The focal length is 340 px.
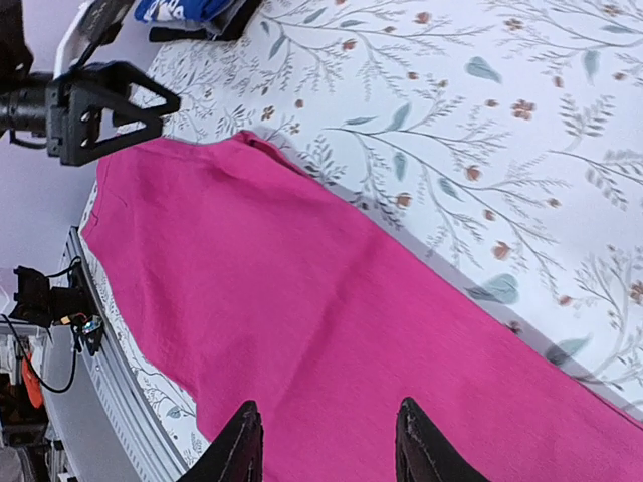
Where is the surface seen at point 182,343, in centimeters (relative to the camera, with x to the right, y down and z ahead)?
(-15.0, 11.2, 33.2)

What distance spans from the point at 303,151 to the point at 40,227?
65.9 centimetres

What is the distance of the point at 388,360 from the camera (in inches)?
8.56

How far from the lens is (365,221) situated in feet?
0.764

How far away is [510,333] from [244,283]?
0.218 metres

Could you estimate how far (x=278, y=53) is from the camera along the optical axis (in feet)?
1.102

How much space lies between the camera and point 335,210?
251mm

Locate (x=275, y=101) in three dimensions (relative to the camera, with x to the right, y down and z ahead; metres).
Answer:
(-0.048, -0.138, 0.324)

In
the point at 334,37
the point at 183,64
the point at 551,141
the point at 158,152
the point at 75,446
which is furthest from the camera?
the point at 75,446

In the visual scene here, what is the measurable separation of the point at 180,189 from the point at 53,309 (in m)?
0.340

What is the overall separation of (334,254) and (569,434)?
20.4cm

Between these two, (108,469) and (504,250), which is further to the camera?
(108,469)

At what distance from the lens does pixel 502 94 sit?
0.207m

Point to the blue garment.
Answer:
(186, 11)

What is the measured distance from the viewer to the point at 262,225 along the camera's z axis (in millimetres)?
290

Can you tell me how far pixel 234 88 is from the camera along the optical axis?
36.6 cm

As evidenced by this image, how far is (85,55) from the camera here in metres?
0.207

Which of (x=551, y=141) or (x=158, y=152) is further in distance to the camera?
(x=158, y=152)
